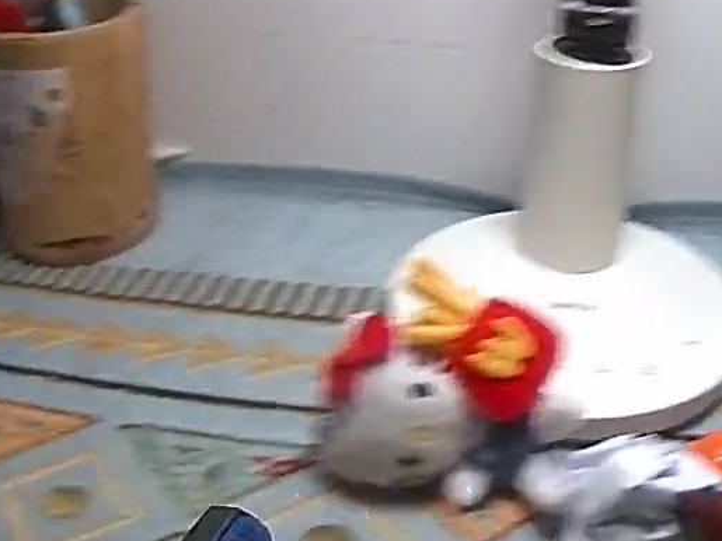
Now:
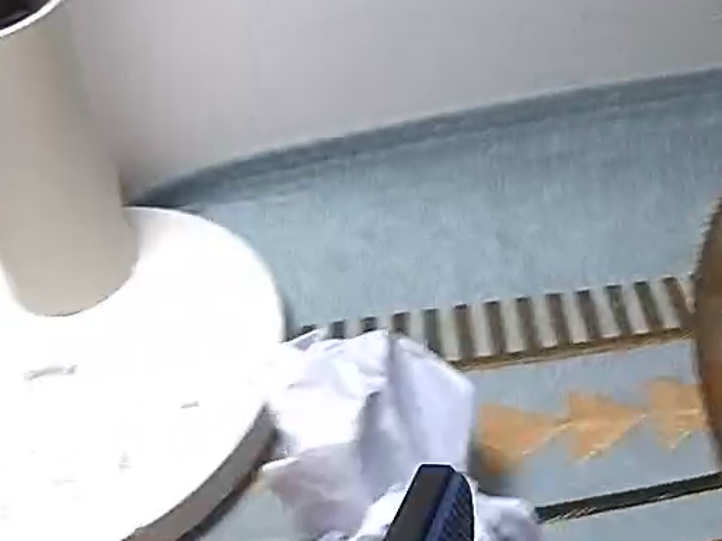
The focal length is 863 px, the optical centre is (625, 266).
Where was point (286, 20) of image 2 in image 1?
out of view
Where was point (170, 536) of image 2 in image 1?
[679, 419]
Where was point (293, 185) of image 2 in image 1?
[714, 229]
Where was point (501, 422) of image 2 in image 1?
out of view
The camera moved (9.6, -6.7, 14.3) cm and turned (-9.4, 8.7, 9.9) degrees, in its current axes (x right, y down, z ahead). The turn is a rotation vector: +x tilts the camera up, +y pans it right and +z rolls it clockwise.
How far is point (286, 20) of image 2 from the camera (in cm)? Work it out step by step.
Same point in image 1: out of view, so can't triangulate
Depth ≈ 29.0 cm
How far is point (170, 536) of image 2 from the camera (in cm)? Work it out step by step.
Same point in image 1: (679, 419)
Lens distortion: too large to triangulate
Depth ≈ 19.9 cm
